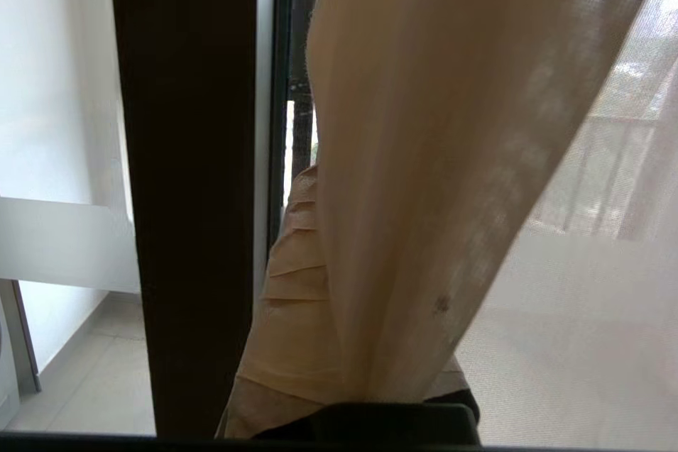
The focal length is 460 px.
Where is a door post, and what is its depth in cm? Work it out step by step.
Pixel: (186, 190)
Edge pixels: (132, 190), (253, 190)
Size in the image = 253 - 132 = 121 px
Real size ≈ 8.1 cm
Depth = focal length × real size / size in the image = 460 × 8.1 / 121 = 30.8 cm
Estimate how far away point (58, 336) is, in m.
1.710
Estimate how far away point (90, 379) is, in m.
1.690
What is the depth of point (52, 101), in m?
1.564
